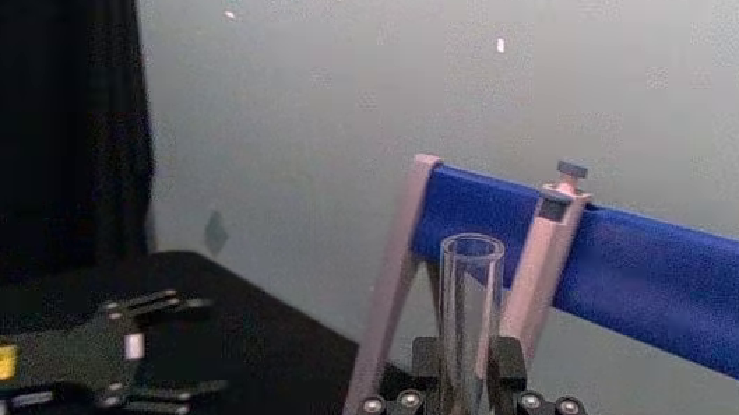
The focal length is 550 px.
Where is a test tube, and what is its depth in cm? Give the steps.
Position in the image: (470, 294)
Endpoints: (440, 348), (490, 350)
Span in the image = √((490 - 440)² + (350 - 348)²) = 50 px
Real span ≈ 1.3 cm
Depth = focal length × real span / span in the image = 550 × 1.3 / 50 = 14.3 cm
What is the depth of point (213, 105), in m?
0.810
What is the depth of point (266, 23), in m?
0.703
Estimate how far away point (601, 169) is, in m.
0.452
